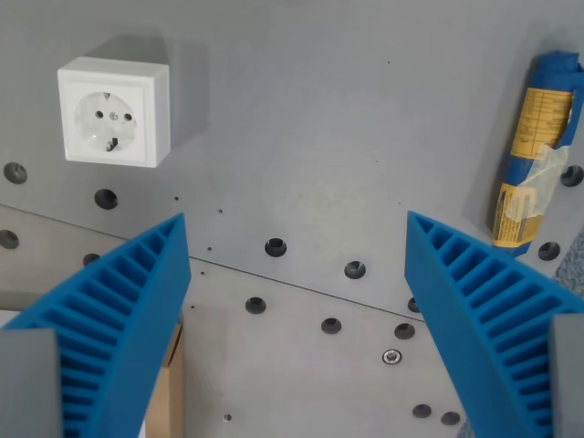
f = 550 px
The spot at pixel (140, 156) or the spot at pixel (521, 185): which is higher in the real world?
The spot at pixel (140, 156) is higher.
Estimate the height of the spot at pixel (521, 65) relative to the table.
Its height is 0.000 m.
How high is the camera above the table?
The camera is at 0.404 m.
